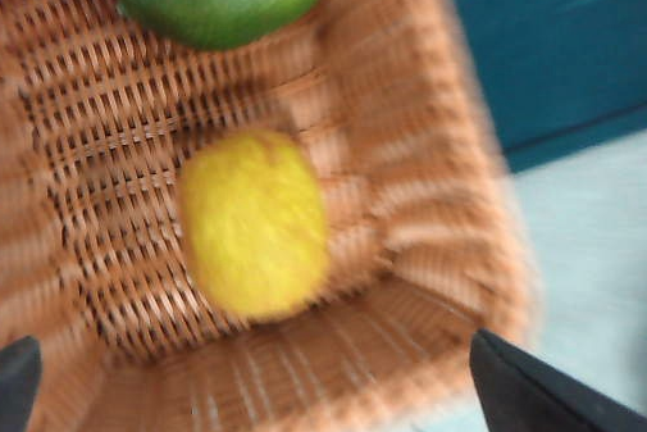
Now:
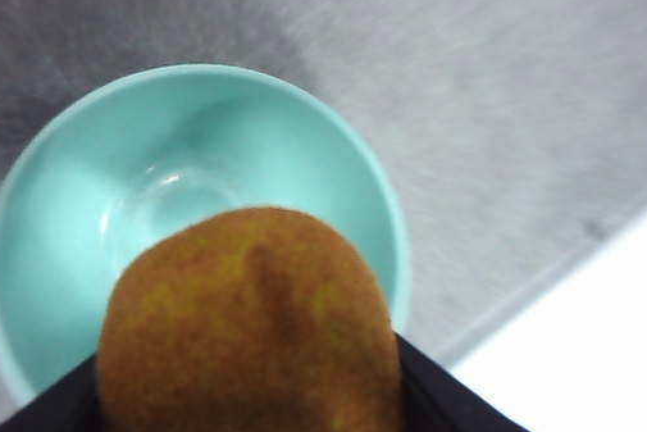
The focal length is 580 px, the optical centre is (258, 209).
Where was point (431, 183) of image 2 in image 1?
out of view
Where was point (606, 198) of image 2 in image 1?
out of view
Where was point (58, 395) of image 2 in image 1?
on the gripper
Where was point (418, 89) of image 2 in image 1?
out of view
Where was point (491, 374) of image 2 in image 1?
out of view
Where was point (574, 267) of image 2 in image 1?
out of view
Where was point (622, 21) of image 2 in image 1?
out of view
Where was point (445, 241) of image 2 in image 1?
out of view
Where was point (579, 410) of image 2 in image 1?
out of view
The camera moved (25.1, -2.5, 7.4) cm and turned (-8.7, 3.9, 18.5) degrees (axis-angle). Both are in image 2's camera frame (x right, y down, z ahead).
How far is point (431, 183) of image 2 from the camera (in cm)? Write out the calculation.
Match in image 1: out of view, so can't triangulate
Depth by eye ≈ 23.2 cm
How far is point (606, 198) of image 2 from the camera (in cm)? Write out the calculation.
Match in image 1: out of view, so can't triangulate
Depth by eye ≈ 24.4 cm
